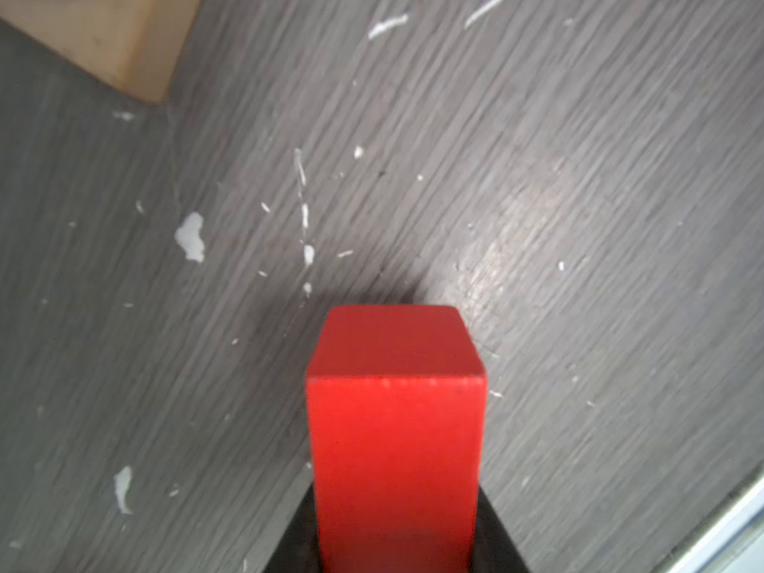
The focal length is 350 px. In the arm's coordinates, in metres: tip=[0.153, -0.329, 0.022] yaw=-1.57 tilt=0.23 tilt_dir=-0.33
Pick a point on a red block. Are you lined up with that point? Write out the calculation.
Red block: pixel (395, 371)
Where the gripper would land: (389, 494)
Gap right in the picture ≈ -0.001 m
Gap up in the picture ≈ 0.047 m
Picture right, in the arm's axes = (cos(yaw), sin(yaw)) = (cos(-1.57), sin(-1.57)) = (0.001, -1.000)
Picture up, in the arm's axes = (-sin(yaw), cos(yaw)) = (1.000, 0.001)
Move = gap right · picture right + gap up · picture up = -0.001 · (0.001, -1.000) + 0.047 · (1.000, 0.001) = (0.047, 0.001) m
Target = tip + move = (0.153, -0.329) + (0.047, 0.001) = (0.200, -0.328) m
Distance to move = √(0.047² + 0.001²) = 0.047 m
Lined up (within 0.02 m)? 0.047 ≥ 0.02, so no
